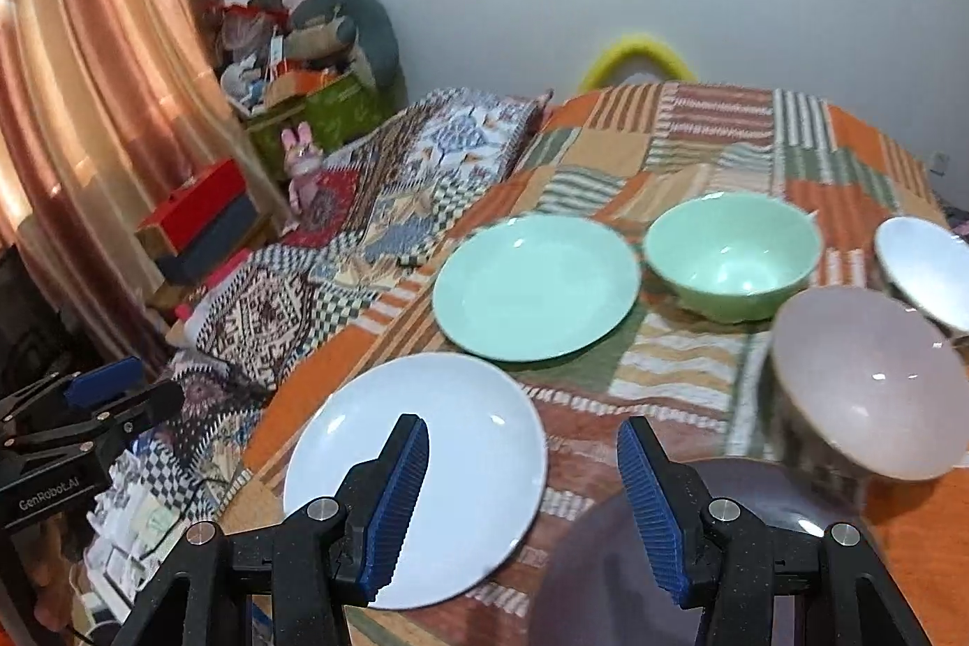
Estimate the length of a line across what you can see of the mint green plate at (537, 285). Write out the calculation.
Physical size ≈ 18.4 cm
Edges: (434, 308), (639, 266)
Apparent size = sqrt((639 - 434)^2 + (308 - 266)^2) = 209 px
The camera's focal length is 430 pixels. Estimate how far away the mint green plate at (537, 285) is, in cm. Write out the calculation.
Depth = focal length * physical size / apparent size = 430 * 18.4 / 209 = 37.9 cm
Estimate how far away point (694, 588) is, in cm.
6.1
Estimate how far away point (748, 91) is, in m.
0.618
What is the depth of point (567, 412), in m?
0.289
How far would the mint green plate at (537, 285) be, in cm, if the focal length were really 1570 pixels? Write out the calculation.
Depth = focal length * physical size / apparent size = 1570 * 18.4 / 209 = 138.2 cm
